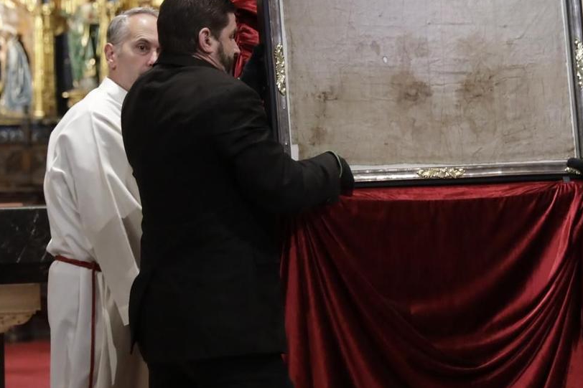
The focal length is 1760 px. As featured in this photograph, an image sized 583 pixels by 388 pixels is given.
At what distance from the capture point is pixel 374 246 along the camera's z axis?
4147 mm

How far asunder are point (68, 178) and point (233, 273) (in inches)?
38.1

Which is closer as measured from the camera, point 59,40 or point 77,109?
point 77,109

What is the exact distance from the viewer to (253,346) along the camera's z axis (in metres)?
3.83

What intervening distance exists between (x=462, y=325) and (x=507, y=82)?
63cm

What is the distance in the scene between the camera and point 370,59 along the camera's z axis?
14.1 feet

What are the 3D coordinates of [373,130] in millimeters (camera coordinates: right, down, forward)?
(198, -152, 4236)

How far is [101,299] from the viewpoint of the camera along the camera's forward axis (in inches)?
187

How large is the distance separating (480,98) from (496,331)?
1.91 feet

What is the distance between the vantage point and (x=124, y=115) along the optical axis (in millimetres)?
4036

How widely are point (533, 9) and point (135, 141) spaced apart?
113 cm

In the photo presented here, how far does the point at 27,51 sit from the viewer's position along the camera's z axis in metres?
14.2

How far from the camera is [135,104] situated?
157 inches

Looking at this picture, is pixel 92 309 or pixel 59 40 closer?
pixel 92 309

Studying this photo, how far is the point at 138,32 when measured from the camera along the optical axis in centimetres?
479

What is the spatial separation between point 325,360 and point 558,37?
3.37 ft

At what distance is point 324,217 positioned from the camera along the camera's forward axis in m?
4.10

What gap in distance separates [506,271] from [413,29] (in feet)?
2.13

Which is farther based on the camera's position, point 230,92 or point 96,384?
point 96,384

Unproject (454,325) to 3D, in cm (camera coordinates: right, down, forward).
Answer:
(39, 32, 421)

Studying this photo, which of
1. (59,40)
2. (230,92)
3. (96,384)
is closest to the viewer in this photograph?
(230,92)

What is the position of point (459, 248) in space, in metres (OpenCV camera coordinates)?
(0.40, 0.13, 4.20)

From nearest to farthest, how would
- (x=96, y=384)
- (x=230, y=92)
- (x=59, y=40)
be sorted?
(x=230, y=92)
(x=96, y=384)
(x=59, y=40)
